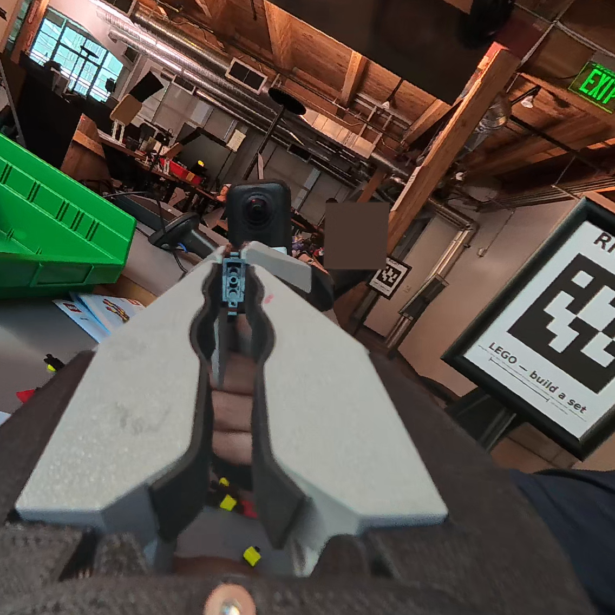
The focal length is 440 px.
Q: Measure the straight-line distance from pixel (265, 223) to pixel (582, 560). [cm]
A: 36.4 cm.
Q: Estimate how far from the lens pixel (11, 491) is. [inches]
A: 2.3 in.
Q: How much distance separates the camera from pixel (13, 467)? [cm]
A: 6.3 cm.
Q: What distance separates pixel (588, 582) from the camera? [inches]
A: 15.1 in.
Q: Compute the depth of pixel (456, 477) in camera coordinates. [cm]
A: 7.4 cm.
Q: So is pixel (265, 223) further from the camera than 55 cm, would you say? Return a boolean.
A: False
